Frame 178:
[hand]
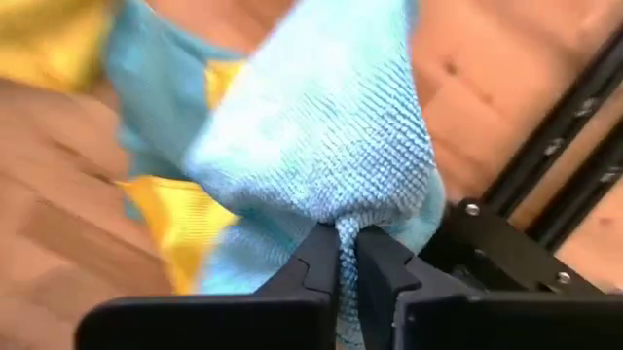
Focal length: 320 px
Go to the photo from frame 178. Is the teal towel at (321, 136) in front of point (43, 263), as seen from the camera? Yes.
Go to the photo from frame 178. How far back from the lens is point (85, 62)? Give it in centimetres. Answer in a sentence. The distance between the camera and point (85, 62) comes out to 22.5 centimeters.
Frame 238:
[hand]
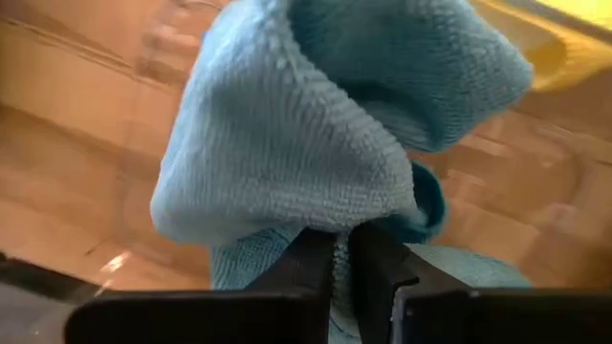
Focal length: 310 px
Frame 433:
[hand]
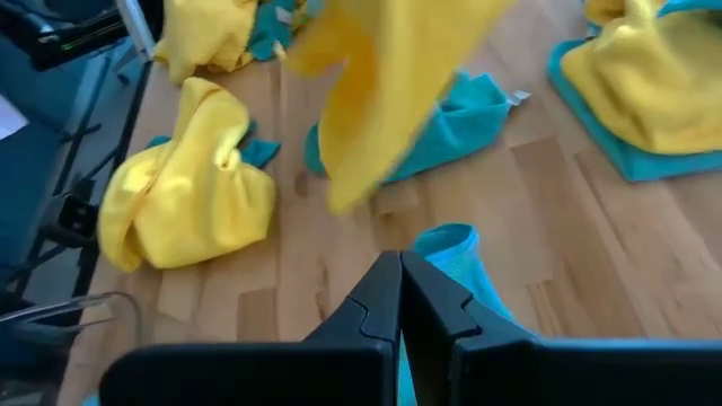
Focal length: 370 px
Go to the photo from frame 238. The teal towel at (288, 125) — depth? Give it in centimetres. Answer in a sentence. Relative to the camera, the teal towel at (288, 125) sits at a depth of 8.0 centimeters.
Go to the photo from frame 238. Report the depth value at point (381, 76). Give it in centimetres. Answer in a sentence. Seen from the camera, point (381, 76) lies at a depth of 9.6 centimeters.
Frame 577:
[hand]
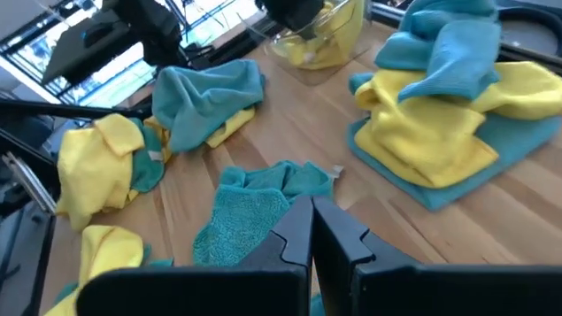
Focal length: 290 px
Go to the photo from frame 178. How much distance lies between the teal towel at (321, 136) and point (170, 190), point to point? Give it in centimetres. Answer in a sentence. A string stretched from the teal towel at (321, 136) to point (170, 190) would measure 16.3 centimeters.
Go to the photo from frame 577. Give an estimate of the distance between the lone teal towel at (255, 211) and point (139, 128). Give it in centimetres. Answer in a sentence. From the lone teal towel at (255, 211) to point (139, 128) it is 31.3 centimeters.
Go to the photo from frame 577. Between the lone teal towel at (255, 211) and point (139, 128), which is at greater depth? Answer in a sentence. Out of the lone teal towel at (255, 211) and point (139, 128), the one further from the camera is point (139, 128).
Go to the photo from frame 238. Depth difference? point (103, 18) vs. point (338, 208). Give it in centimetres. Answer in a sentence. The offset in depth of point (103, 18) relative to point (338, 208) is 5.8 centimeters.
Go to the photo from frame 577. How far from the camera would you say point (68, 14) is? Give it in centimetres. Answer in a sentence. From where the picture was taken, point (68, 14) is about 254.9 centimeters away.
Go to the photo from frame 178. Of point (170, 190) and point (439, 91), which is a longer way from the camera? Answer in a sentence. Between point (170, 190) and point (439, 91), the greater distance from the camera belongs to point (439, 91).
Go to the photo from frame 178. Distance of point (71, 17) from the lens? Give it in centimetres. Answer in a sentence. As far as I can tell, point (71, 17) is 21.0 centimeters from the camera.
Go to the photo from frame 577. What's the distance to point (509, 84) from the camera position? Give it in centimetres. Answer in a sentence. Point (509, 84) appears at a camera distance of 31.2 centimeters.
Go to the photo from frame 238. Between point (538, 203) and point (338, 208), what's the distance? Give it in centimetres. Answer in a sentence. Measured in 3D, the distance from point (538, 203) to point (338, 208) is 12.4 centimeters.
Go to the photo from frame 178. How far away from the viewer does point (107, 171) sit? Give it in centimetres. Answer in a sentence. Relative to the camera, point (107, 171) sits at a depth of 25.9 centimeters.
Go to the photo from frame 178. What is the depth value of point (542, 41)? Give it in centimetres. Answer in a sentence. Relative to the camera, point (542, 41) sits at a depth of 25.7 centimeters.
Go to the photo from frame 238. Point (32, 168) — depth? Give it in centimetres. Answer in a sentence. The distance from the camera to point (32, 168) is 17.1 centimeters.
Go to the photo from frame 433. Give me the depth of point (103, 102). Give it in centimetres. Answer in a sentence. Point (103, 102) has a depth from the camera of 229.3 centimeters.
